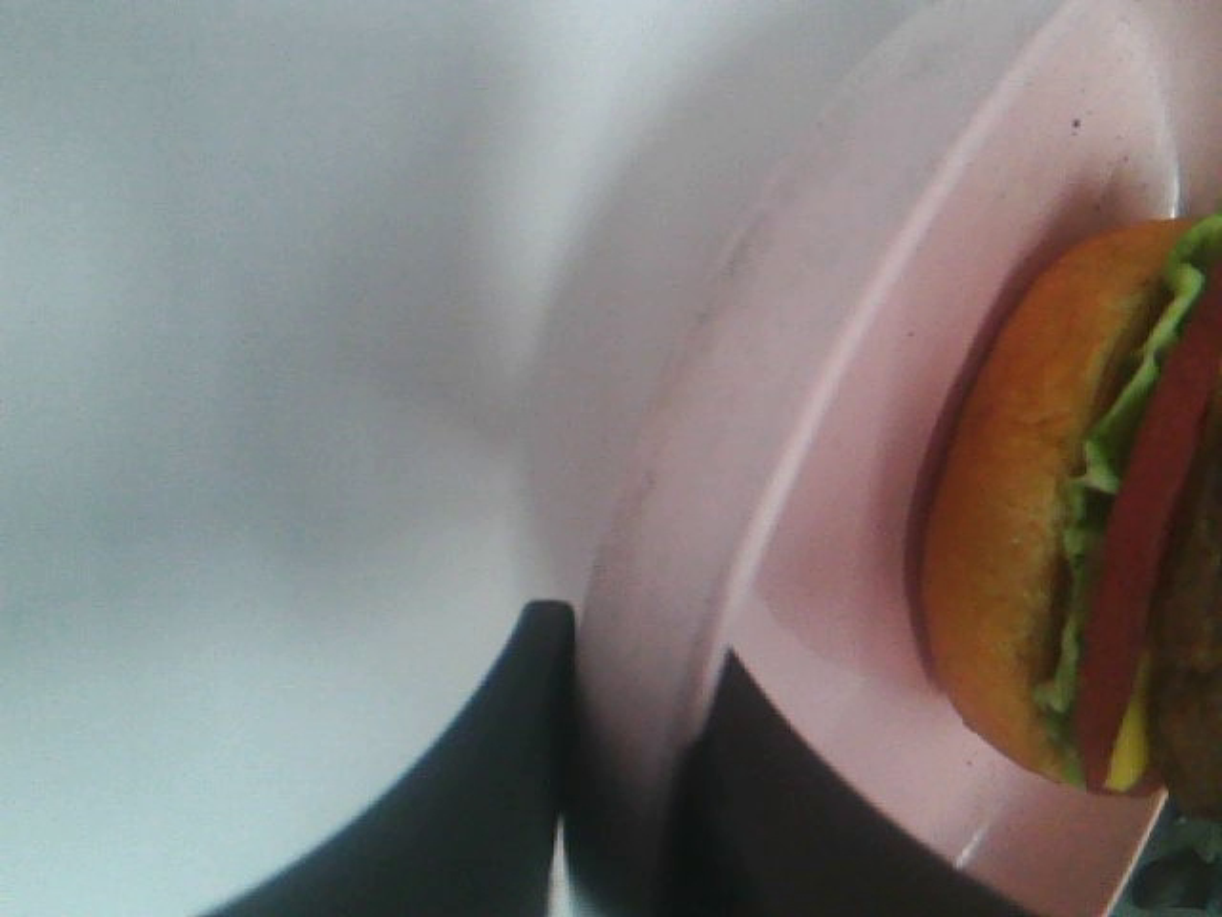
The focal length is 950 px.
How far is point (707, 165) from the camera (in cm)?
16.2
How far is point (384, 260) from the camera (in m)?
0.13
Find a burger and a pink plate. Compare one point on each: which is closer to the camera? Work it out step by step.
Burger: at (1072, 553), depth ≈ 13.4 cm
Pink plate: at (799, 381), depth ≈ 7.4 cm
Depths: 7.4 < 13.4
Answer: pink plate
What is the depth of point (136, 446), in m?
0.12
